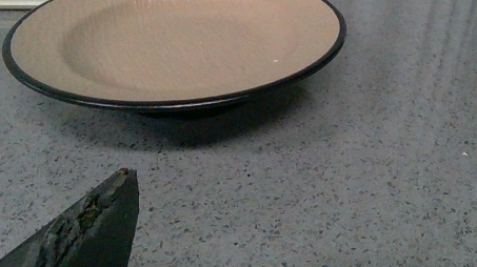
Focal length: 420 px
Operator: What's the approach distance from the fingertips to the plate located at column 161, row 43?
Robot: 223 mm
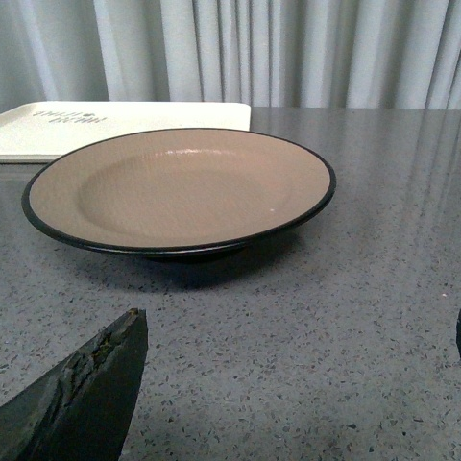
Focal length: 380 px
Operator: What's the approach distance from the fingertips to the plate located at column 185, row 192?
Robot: 227 mm
